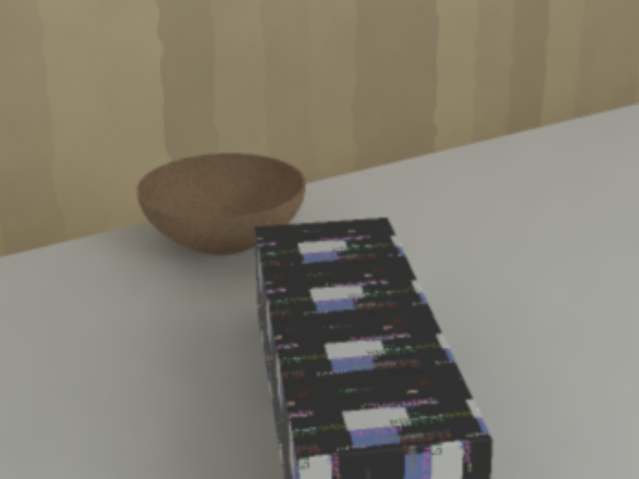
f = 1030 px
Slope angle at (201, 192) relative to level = 48°
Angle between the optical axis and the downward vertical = 64°
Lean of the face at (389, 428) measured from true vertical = 90°
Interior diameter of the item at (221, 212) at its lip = 11.3 centimeters
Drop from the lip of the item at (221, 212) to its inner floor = 4.1 centimeters
